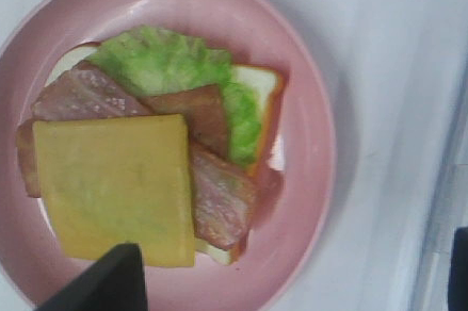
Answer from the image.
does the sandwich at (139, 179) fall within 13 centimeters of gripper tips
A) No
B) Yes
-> A
